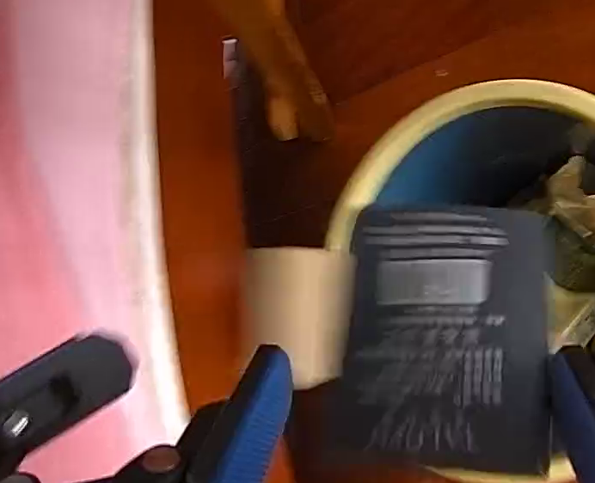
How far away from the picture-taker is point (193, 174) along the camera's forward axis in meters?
0.530

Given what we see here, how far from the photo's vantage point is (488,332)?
11.2cm

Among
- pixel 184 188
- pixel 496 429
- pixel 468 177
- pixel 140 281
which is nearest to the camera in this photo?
pixel 496 429

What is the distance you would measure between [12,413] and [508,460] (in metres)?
0.117

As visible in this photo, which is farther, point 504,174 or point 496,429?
point 504,174

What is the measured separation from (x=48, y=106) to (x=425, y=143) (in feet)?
1.048

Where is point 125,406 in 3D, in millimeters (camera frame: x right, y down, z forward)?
(-146, 133, 401)

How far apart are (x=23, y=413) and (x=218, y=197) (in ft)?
1.482

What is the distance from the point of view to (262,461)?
0.103 meters

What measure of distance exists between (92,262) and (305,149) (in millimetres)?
387

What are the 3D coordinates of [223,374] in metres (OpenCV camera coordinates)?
(-0.076, 0.128, 0.500)

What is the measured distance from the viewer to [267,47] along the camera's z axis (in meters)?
0.428

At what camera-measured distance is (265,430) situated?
0.352ft

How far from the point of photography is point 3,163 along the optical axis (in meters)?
0.371

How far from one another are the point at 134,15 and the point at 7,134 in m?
0.211

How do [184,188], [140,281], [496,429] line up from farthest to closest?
1. [184,188]
2. [140,281]
3. [496,429]

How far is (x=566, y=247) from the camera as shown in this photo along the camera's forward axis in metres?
0.365

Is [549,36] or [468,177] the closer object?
[468,177]

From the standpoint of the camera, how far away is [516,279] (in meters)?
0.115

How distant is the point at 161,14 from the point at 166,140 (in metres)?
0.154

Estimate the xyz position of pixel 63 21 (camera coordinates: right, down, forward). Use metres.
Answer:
(-0.238, -0.204, 0.443)

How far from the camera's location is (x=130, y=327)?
42.8 cm

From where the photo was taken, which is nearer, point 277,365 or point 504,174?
point 277,365
